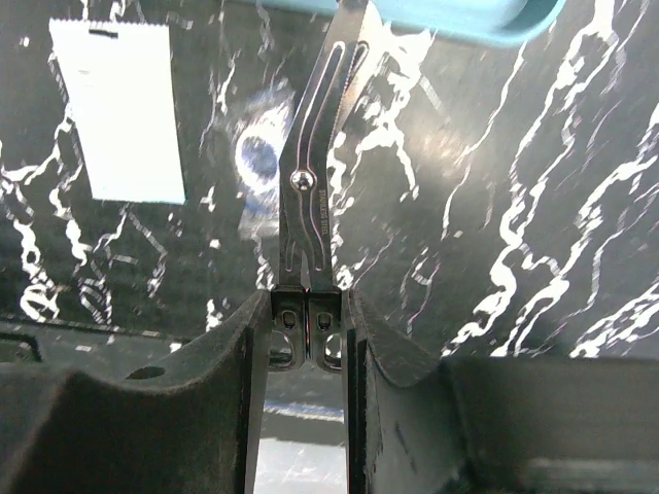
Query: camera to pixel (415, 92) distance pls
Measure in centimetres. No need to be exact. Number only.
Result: 23
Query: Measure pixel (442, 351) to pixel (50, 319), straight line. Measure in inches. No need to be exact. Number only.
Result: 13
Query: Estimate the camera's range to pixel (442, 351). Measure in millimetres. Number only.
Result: 345
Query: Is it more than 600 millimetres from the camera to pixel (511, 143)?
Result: No
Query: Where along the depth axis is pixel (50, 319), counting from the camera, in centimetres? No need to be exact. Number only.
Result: 32
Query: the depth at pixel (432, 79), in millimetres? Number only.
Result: 226
